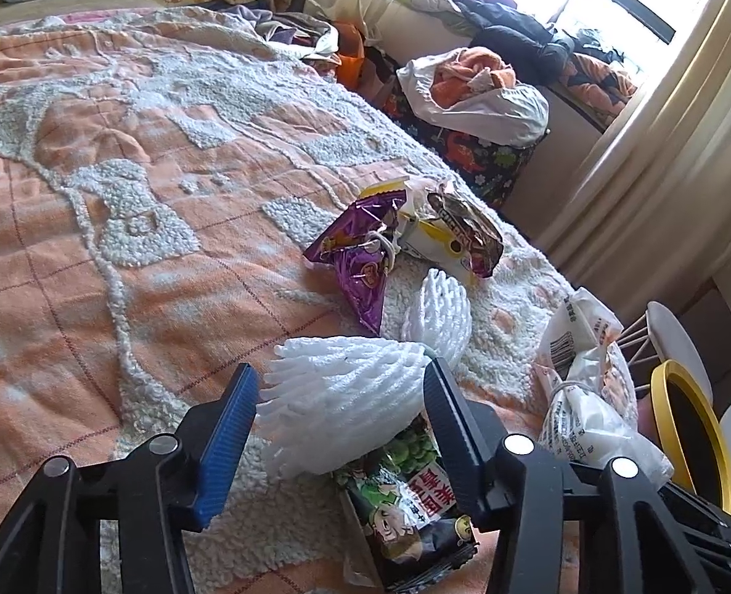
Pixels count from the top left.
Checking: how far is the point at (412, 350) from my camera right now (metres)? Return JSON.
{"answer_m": 0.157}
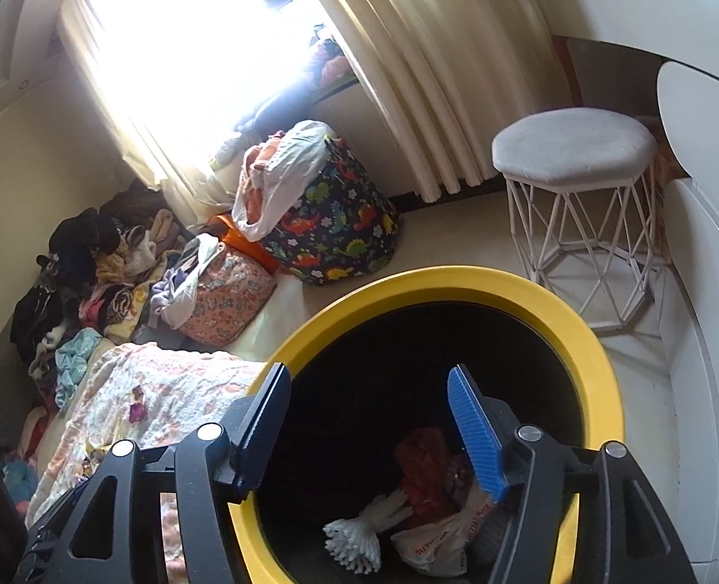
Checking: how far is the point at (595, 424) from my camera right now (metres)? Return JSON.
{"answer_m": 0.107}
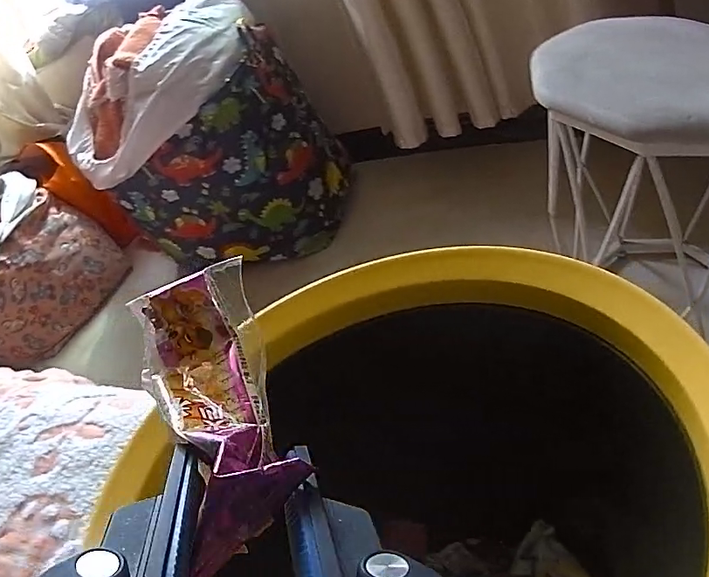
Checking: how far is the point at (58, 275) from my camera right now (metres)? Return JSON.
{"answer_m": 1.277}
